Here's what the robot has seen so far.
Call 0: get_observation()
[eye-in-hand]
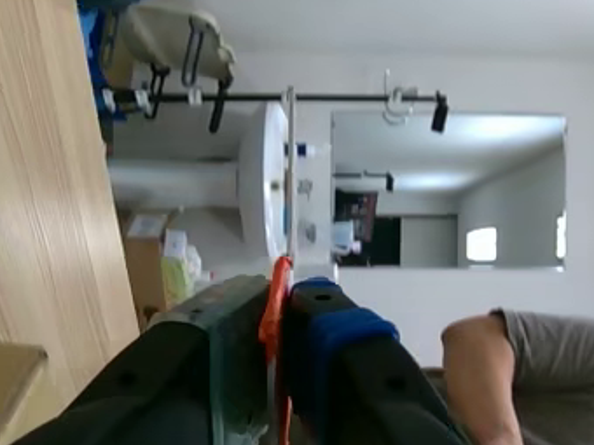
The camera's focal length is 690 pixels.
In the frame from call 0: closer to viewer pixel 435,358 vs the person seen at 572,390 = The person seen at 572,390
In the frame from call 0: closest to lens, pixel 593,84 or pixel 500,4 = Pixel 500,4
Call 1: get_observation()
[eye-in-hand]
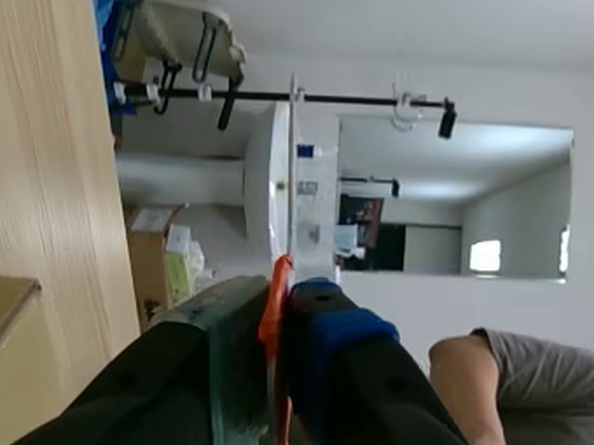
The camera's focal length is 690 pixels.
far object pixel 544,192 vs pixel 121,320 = Pixel 544,192
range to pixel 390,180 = 2.72 metres
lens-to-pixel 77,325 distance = 0.50 metres
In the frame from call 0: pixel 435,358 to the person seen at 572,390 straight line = 1.59 metres
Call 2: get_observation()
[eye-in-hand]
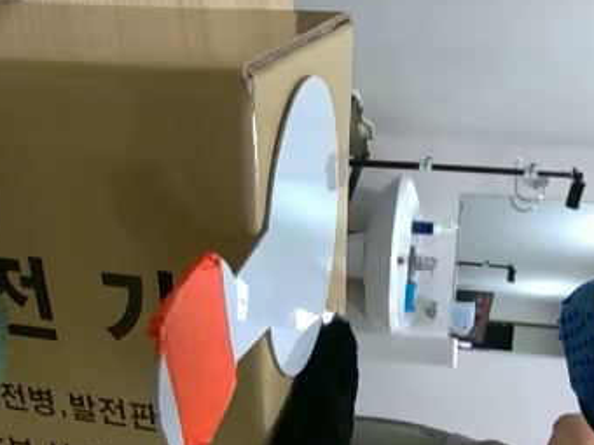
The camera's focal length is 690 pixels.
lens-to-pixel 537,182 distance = 2.01 metres
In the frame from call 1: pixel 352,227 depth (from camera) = 2.59 metres
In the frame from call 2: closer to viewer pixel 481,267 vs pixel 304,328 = Pixel 304,328
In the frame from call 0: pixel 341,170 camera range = 2.68 metres
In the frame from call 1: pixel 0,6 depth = 0.38 metres
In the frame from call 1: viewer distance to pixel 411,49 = 2.41 metres
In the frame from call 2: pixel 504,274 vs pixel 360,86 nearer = Pixel 360,86
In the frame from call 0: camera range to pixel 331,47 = 2.49 metres
